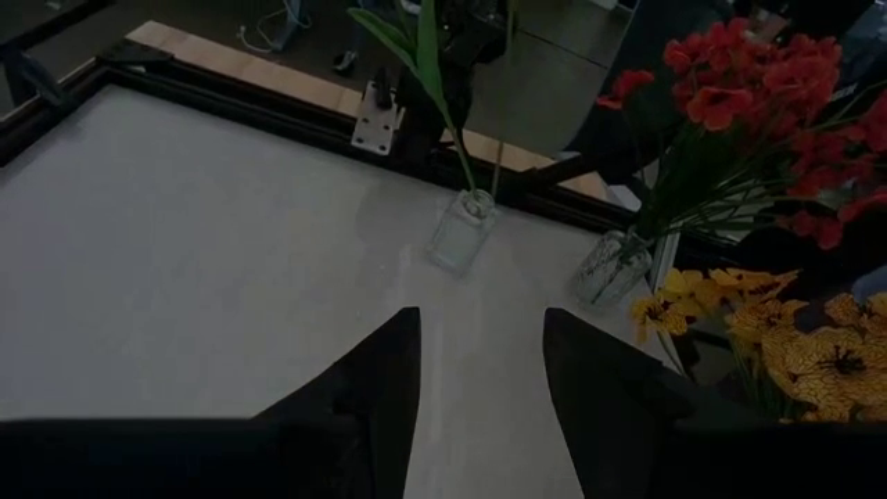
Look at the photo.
[request] How far is the vase near (x=469, y=215) from the end of the gripper fingers? In mm, please. Leave out the unit.
[reply] 378
